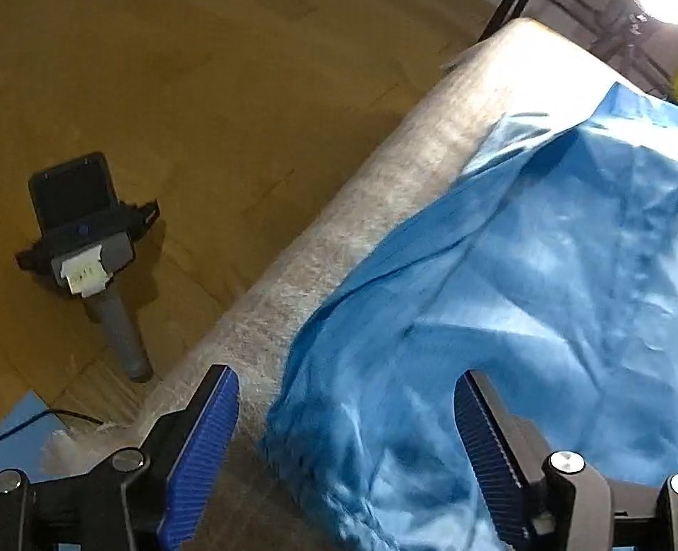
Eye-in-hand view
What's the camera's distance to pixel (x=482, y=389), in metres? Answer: 0.101
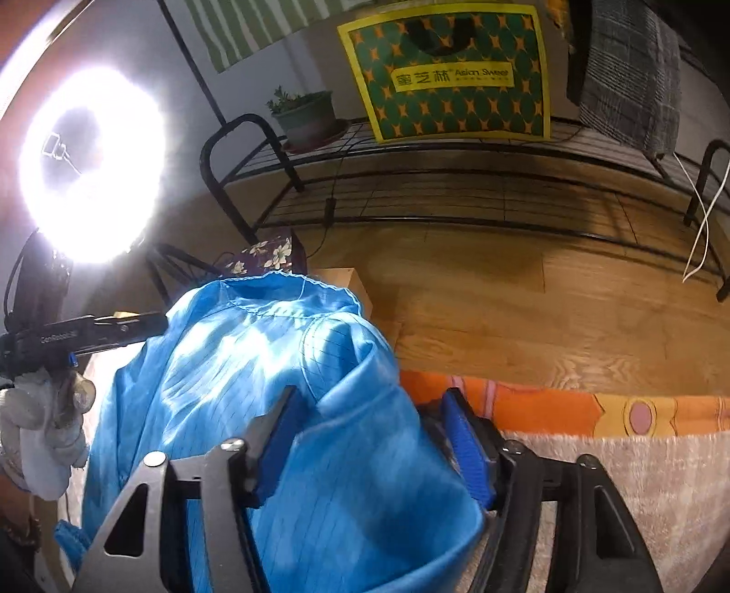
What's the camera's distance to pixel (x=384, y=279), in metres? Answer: 0.647
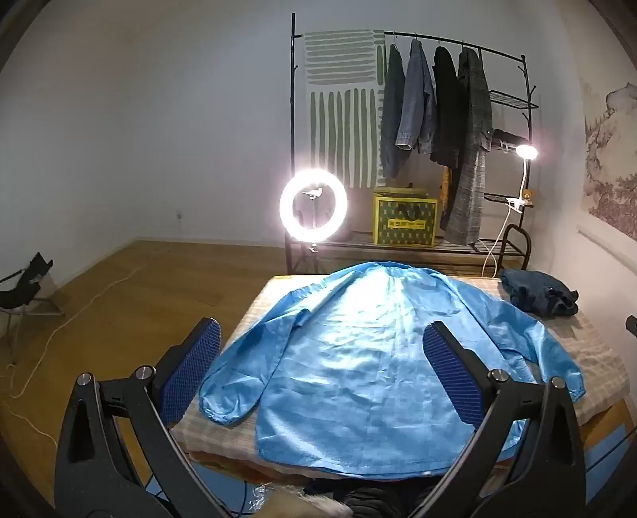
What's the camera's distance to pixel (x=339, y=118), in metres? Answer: 1.154
